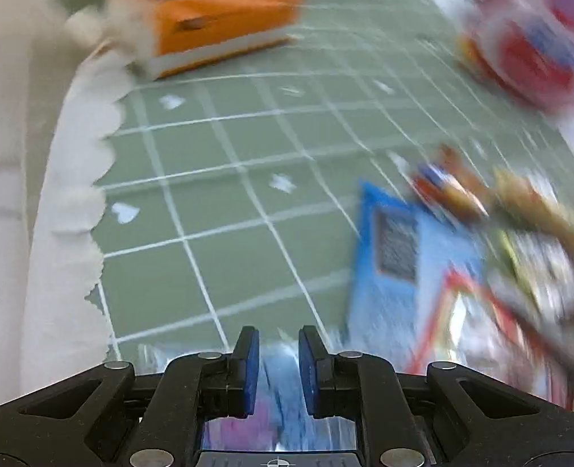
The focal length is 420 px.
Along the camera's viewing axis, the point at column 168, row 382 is 3.3 in out.
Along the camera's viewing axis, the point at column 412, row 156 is 12.6 in out.
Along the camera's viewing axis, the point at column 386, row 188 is 11.4 in out.
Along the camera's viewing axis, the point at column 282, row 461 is 2.4 in out.
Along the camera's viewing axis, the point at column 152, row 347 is 7.3 in out.
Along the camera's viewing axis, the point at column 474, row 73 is 18.0 in out.
